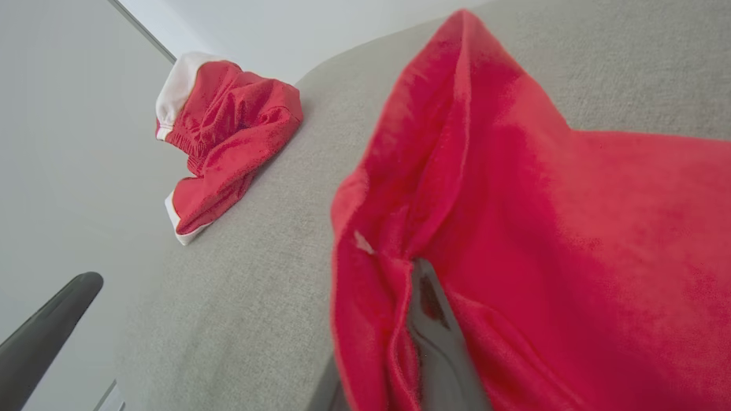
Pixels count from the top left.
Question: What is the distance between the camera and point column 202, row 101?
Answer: Along the camera's viewing axis, point column 202, row 101 is 16.5 in out.

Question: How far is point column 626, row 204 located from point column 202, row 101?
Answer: The Euclidean distance from point column 626, row 204 to point column 202, row 101 measures 15.7 in.

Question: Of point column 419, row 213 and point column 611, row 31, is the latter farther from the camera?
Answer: Yes.

